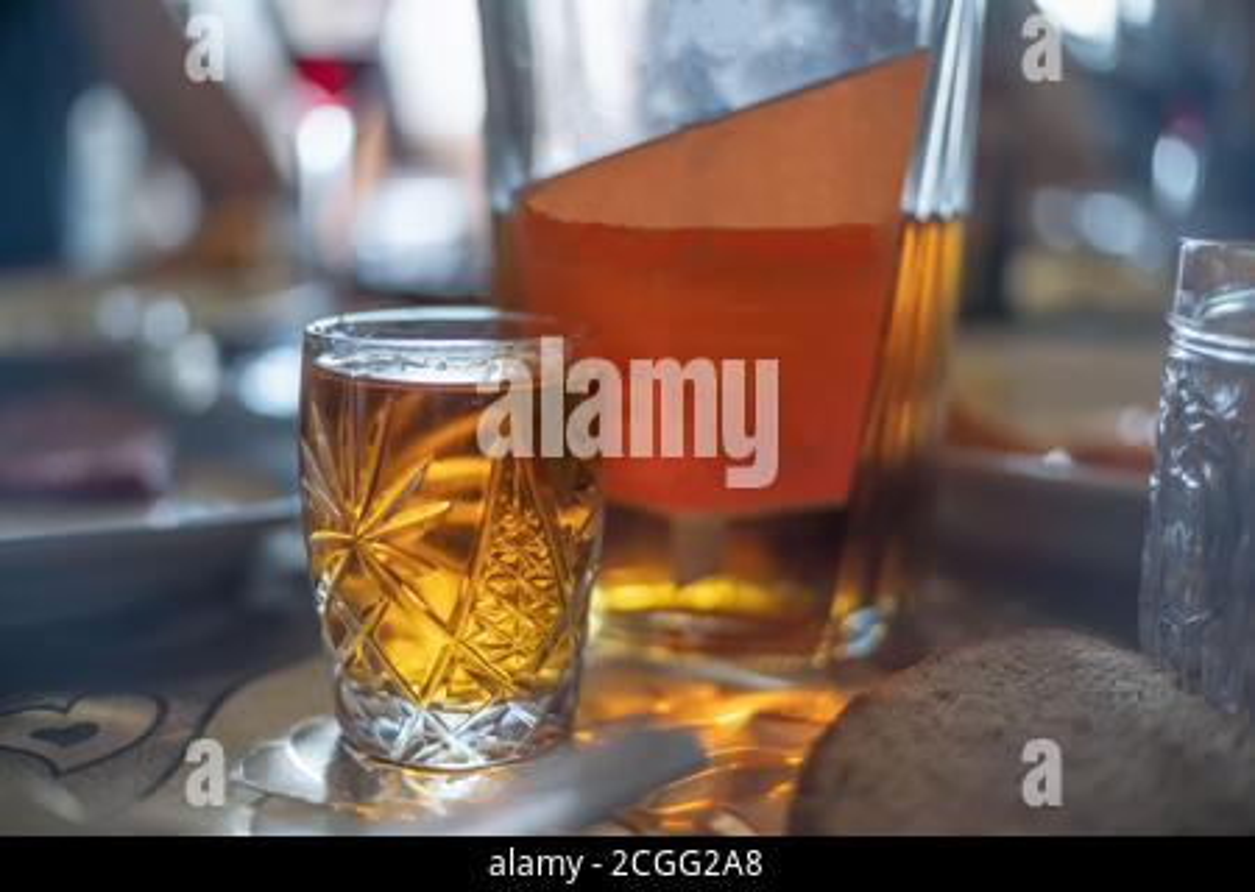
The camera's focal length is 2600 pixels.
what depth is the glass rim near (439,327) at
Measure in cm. Roughly 41.1cm from the viewpoint.
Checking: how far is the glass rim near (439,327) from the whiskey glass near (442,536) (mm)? roughly 42mm
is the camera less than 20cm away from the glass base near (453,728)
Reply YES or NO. NO
